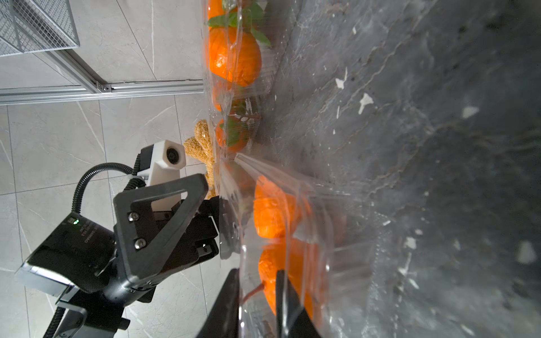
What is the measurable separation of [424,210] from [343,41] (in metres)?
0.097

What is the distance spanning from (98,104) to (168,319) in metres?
0.736

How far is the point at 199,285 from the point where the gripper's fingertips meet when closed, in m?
0.700

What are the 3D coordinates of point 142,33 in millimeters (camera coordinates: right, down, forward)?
(-300, -324, 482)

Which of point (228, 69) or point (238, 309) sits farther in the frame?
point (228, 69)

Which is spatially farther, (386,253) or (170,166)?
(170,166)

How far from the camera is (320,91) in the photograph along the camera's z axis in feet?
0.468

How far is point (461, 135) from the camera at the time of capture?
6.9 centimetres

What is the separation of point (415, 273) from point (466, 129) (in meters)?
0.067

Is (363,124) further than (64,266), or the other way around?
(64,266)

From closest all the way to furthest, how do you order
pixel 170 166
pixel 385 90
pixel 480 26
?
pixel 480 26
pixel 385 90
pixel 170 166

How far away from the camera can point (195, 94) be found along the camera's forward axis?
0.734 meters

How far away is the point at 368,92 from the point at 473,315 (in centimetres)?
10.0

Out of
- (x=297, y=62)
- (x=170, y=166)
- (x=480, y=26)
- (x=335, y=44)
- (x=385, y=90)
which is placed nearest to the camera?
(x=480, y=26)

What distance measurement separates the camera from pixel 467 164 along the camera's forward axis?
0.069 metres

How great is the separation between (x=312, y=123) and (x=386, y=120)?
0.226 ft

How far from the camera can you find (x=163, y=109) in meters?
0.706

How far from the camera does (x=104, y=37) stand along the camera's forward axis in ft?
1.561

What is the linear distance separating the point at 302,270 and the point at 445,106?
10.6 centimetres

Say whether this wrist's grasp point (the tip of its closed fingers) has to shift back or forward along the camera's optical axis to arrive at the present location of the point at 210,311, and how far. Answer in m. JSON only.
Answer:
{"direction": "back", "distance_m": 0.029}

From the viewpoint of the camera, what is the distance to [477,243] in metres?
0.070

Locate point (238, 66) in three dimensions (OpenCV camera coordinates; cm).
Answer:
(-2.1, -9.3, 18.3)

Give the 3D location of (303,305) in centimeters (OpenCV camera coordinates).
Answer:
(1.6, 4.7, 6.9)

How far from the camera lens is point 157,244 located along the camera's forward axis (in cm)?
14.4

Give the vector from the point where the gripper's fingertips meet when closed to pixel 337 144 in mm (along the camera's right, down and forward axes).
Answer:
(54, -67, 39)

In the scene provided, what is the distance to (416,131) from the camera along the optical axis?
3.28 inches

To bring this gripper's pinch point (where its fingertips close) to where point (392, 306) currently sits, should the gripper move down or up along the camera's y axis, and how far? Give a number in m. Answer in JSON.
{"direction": "down", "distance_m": 0.024}
